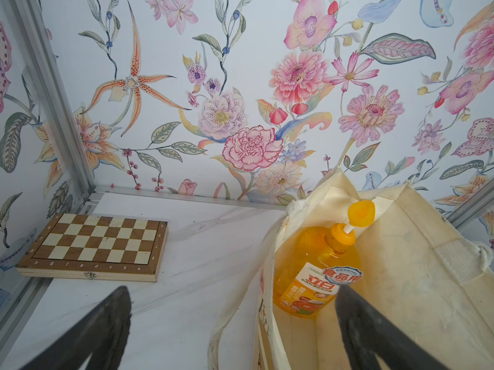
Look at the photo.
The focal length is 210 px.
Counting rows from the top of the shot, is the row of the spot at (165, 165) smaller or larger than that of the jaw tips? smaller
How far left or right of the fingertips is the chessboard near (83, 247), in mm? 298 to the left
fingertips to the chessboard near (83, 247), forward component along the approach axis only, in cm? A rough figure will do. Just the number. 25
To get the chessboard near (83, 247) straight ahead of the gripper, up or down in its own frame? down
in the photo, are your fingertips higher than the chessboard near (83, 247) no
